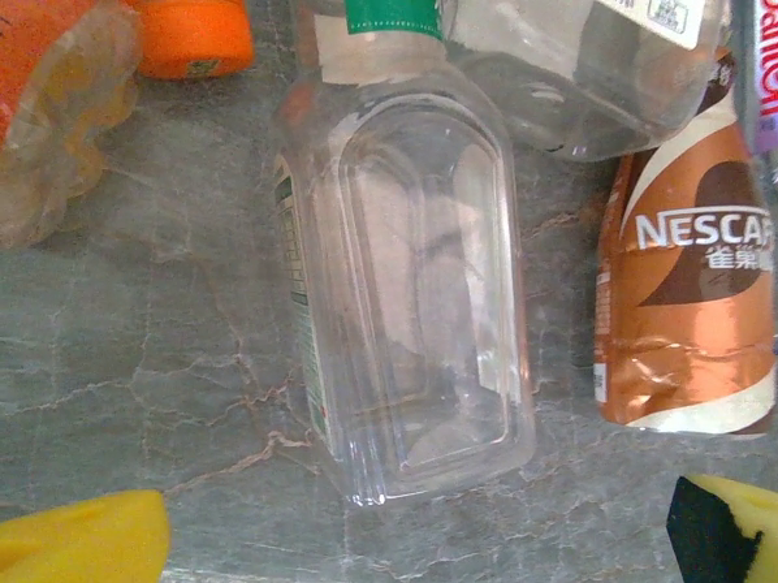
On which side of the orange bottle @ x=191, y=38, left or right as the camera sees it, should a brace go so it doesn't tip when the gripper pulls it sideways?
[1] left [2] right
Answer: [2] right
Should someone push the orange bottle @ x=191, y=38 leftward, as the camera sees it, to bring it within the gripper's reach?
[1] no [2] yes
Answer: [1] no
